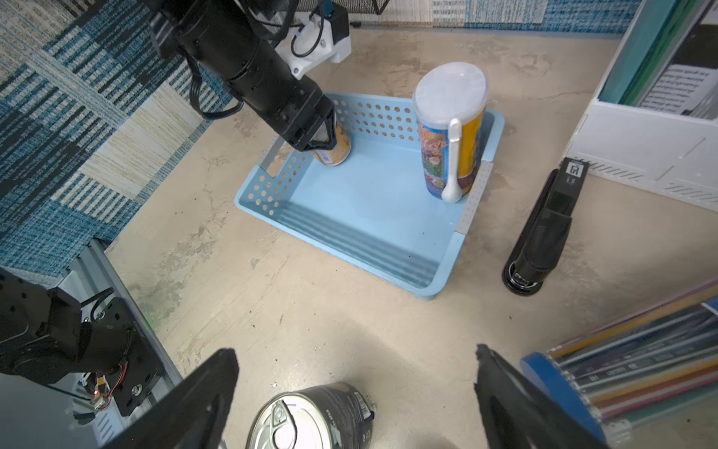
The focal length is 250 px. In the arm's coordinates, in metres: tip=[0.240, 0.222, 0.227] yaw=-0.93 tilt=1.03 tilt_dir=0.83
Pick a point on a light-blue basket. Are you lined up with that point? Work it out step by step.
Light-blue basket: pixel (362, 208)
Where the gripper would land if lowered vertically: (415, 378)
Error right in the picture ~ -0.053 m
Error up in the picture ~ 0.209 m
Picture right, in the arm's axes = (cos(yaw), sin(yaw)) = (cos(-0.93), sin(-0.93)) = (0.598, -0.802)
Picture up, in the arm's axes = (-sin(yaw), cos(yaw)) = (0.802, 0.598)
Move = error right * picture right + error up * picture up = -0.053 * (0.598, -0.802) + 0.209 * (0.802, 0.598) = (0.136, 0.167) m
Target = tip + move = (0.240, 0.222) + (0.136, 0.167) = (0.376, 0.389) m
Distance to move = sqrt(0.136**2 + 0.167**2) = 0.215 m
Lined up (within 0.02 m)? 0.215 >= 0.02, so no
